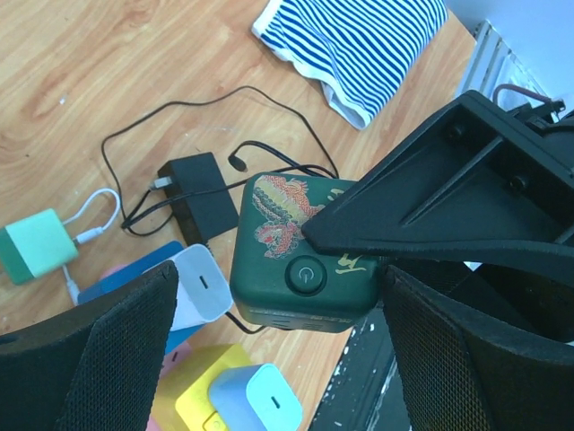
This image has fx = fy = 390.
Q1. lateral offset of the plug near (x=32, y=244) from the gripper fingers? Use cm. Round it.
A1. Left by 17 cm

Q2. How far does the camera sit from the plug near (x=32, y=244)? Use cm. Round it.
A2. 27 cm

